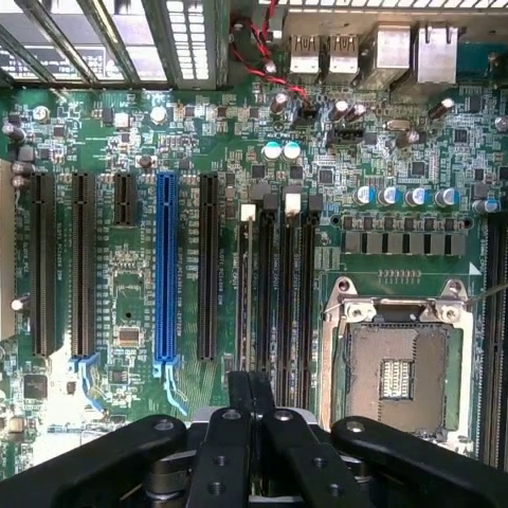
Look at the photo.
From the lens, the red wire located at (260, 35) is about 17.7 cm away.
